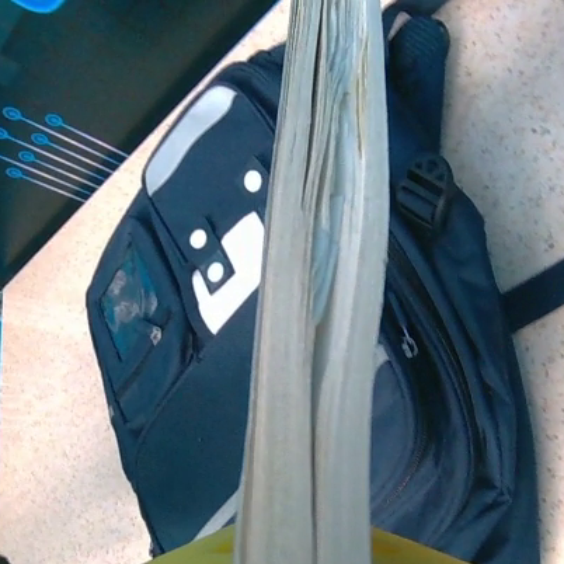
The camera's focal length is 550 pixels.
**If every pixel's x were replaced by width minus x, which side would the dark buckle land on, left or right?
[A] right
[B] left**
[B] left

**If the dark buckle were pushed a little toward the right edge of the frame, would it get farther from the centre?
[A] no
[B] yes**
[B] yes

